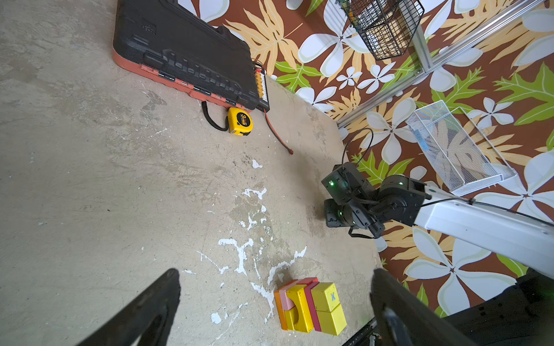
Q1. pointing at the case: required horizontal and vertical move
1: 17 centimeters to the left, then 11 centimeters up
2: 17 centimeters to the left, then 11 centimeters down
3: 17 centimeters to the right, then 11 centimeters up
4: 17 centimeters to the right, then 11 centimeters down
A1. 1: 17 centimeters to the left, then 11 centimeters up

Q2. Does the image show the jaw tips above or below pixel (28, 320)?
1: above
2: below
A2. 1: above

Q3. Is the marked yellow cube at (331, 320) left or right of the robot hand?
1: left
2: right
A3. 2: right

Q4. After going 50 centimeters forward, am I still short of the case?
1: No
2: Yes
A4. 1: No

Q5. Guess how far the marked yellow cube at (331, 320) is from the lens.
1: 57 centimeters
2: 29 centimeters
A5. 2: 29 centimeters

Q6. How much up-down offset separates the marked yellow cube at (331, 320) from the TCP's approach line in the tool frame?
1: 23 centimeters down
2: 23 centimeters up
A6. 1: 23 centimeters down

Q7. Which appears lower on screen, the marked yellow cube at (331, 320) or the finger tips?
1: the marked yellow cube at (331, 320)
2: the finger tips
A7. 1: the marked yellow cube at (331, 320)

